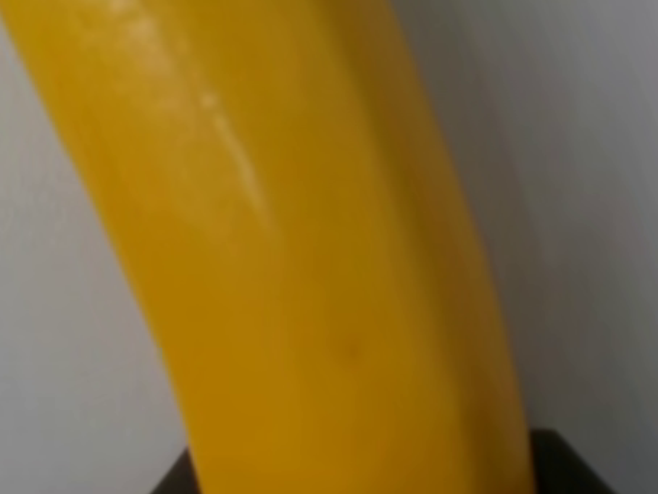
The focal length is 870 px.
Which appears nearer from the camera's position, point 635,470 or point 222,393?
point 222,393

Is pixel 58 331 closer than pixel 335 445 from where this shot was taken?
No

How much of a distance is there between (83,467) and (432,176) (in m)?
0.066

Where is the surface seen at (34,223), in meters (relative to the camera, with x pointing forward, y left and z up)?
(0.108, 0.036, 0.003)

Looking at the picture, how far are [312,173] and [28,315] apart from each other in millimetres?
55

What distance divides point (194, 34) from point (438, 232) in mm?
27

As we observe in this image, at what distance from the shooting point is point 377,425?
7.7 centimetres

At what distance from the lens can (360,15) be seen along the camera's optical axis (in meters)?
0.075

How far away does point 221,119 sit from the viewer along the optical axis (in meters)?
0.072

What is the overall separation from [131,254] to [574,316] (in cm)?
6.0

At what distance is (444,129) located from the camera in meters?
0.107

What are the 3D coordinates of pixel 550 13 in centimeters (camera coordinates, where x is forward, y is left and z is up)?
(10.4, -2.6, 2.8)

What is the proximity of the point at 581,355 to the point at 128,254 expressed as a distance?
6.3 cm

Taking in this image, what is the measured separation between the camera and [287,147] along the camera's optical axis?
0.072 meters

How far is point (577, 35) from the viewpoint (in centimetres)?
10.5

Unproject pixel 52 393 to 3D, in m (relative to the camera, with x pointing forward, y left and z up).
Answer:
(0.113, 0.035, -0.019)

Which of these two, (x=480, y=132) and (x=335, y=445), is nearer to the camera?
(x=335, y=445)

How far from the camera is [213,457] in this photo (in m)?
0.083

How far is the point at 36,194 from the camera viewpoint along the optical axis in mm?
108

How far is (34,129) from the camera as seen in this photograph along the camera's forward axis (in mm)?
106
